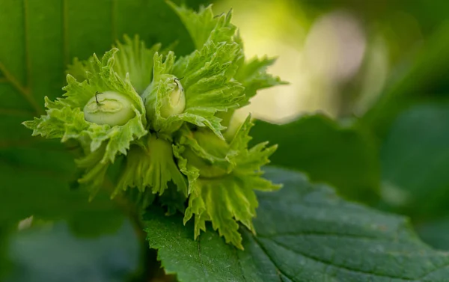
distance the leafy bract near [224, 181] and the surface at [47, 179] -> Around 5 inches
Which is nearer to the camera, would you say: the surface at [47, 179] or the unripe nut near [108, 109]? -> The unripe nut near [108, 109]
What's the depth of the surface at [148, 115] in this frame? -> Around 10 inches
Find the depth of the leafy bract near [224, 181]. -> Around 11 inches
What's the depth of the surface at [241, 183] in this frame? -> Around 11 inches
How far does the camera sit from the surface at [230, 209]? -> Around 10 inches
